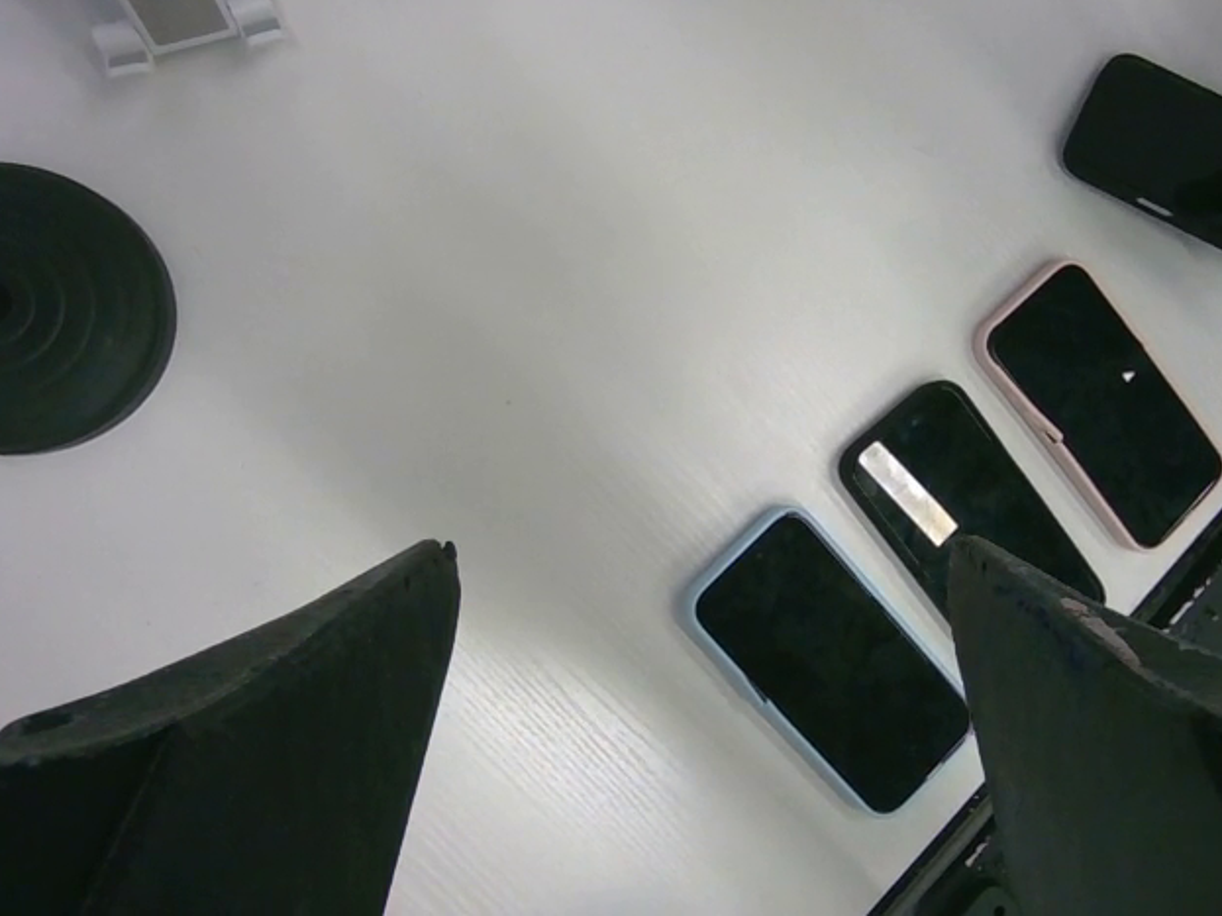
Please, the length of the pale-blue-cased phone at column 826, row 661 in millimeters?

149 millimetres

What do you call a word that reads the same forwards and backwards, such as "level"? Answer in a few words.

It's called a palindrome.

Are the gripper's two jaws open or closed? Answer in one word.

Open

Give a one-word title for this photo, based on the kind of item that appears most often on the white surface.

Phones

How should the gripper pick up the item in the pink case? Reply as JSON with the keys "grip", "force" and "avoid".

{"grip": "hold it across its two long edges", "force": "gentle", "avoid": "pressing on the glass front"}

